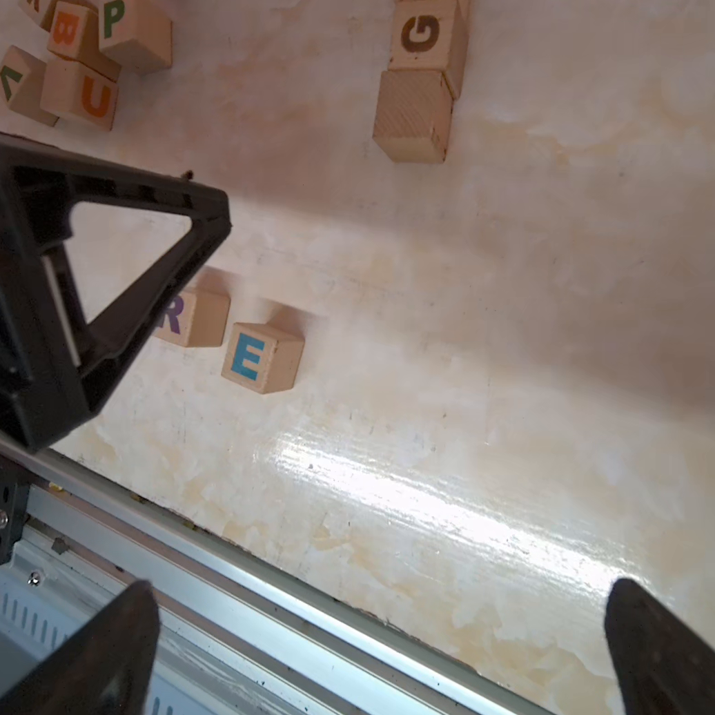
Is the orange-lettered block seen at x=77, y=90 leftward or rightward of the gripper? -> Left!
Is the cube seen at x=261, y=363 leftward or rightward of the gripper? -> Left!
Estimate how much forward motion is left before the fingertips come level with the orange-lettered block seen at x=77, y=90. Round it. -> I'd say 0.26 meters.
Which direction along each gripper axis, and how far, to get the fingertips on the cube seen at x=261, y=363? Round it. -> The gripper should go 0.06 meters left, 0.03 meters down and 0.15 meters forward.
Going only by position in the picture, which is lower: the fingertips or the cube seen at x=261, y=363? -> The fingertips are lower in the picture.
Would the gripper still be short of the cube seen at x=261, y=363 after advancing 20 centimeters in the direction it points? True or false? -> False
